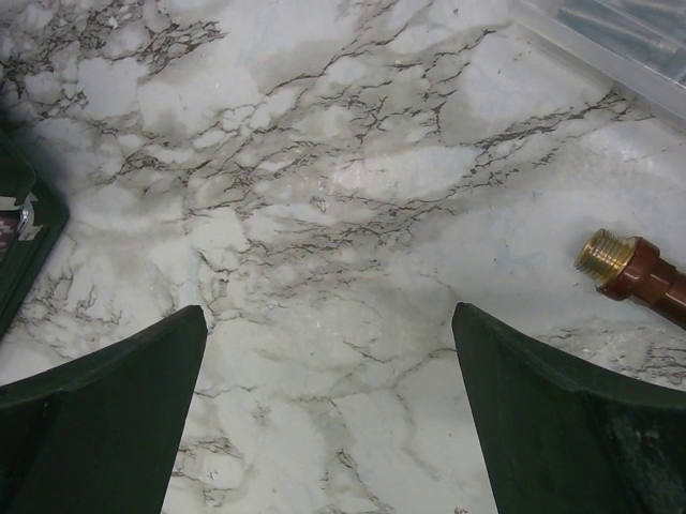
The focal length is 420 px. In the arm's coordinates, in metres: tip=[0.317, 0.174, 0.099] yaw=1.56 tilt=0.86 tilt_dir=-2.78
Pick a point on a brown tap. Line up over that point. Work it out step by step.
Brown tap: pixel (627, 268)
Going straight down, the gripper lands at: (395, 283)
Offset right in the image ≈ 0.101 m
Offset up in the image ≈ 0.014 m
Image right, in the arm's axes = (cos(yaw), sin(yaw)) = (cos(1.56), sin(1.56)) = (0.011, 1.000)
Image up, in the arm's axes = (-sin(yaw), cos(yaw)) = (-1.000, 0.011)
Move = offset right × image right + offset up × image up = 0.101 × (0.011, 1.000) + 0.014 × (-1.000, 0.011) = (-0.013, 0.101) m
Target = tip + move = (0.317, 0.174) + (-0.013, 0.101) = (0.304, 0.275) m
Distance to move = √((-0.013)² + 0.101²) = 0.102 m
Lined up before the move (within 0.02 m)? 0.102 ≥ 0.02, so no
